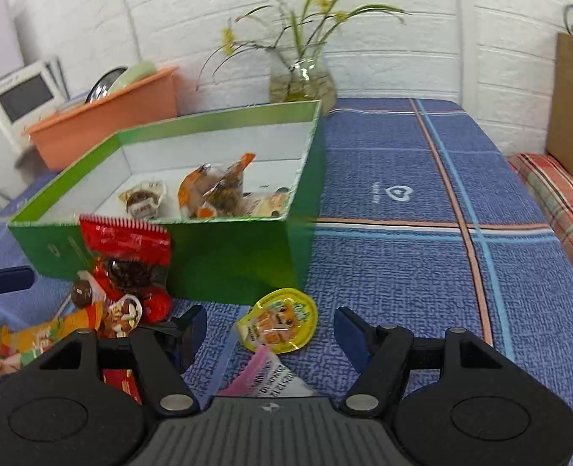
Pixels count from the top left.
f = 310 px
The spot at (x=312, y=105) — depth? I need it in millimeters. 309 mm or so.
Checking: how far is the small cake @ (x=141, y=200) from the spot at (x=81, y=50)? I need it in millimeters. Around 646 mm.
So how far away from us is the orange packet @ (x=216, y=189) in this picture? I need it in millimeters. It's 220 mm away.
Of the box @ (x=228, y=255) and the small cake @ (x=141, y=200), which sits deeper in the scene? The small cake lies farther out.
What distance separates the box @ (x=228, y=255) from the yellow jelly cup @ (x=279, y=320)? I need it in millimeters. approx 45 mm
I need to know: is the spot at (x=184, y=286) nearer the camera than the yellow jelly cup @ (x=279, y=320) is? no
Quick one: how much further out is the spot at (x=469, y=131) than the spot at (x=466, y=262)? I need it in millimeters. Roughly 174 mm farther from the camera.
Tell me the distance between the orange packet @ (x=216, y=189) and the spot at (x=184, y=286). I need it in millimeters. Estimated: 72 mm.
